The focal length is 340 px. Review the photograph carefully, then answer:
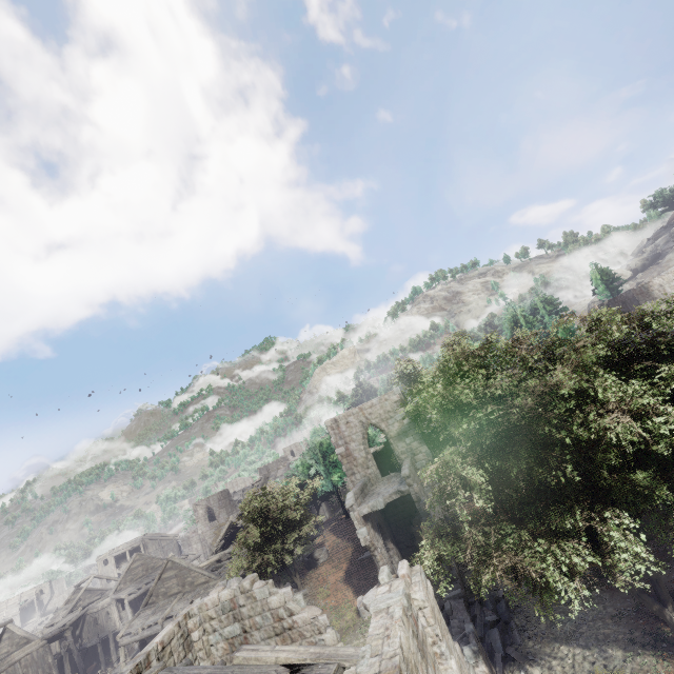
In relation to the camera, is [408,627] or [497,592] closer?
[408,627]

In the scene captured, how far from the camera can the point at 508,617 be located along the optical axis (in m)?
14.3

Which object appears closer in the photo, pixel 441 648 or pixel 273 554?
pixel 441 648

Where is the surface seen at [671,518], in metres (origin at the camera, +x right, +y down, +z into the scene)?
(8.77, 4.77, 8.84)

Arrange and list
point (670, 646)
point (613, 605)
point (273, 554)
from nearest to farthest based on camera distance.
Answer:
point (670, 646)
point (613, 605)
point (273, 554)

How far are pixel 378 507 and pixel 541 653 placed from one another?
804cm

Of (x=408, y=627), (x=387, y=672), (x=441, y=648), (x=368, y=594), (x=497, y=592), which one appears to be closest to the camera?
(x=387, y=672)

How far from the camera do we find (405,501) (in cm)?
2255

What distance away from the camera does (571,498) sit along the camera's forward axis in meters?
9.09

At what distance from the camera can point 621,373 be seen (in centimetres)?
896

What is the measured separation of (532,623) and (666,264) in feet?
302

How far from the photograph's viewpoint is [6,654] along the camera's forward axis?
33469mm

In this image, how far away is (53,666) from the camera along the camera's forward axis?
32.4 meters

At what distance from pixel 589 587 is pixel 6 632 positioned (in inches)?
2067

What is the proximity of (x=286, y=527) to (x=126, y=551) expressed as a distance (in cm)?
5607

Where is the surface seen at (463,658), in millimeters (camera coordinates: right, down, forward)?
(3783, 9592, 10047)

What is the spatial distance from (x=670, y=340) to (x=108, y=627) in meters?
53.0

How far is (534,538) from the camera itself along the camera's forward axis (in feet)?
30.8

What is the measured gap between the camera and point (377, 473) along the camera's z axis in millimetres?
23312

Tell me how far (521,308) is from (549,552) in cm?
4497

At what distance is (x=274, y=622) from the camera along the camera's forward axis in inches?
513

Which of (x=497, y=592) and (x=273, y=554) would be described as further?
(x=273, y=554)

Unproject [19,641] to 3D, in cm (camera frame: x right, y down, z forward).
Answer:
(-3165, 3039, 3359)
